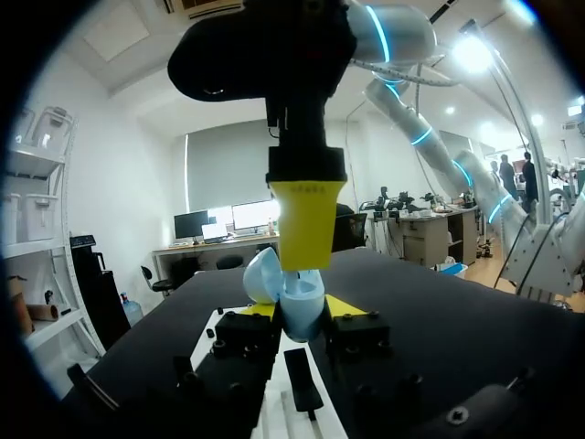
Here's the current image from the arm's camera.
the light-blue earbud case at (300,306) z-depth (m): 0.1
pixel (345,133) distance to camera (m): 2.8
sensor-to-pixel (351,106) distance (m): 2.5
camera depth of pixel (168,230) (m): 2.3
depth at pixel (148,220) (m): 1.9
